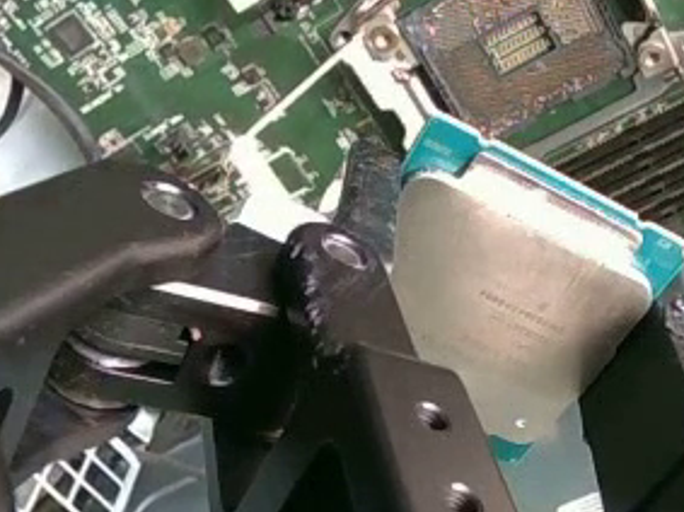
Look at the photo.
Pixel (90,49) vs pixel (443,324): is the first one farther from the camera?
yes
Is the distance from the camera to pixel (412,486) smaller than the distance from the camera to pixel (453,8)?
yes
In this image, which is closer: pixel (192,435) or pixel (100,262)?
pixel (100,262)
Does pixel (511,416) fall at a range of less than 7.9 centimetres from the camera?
no
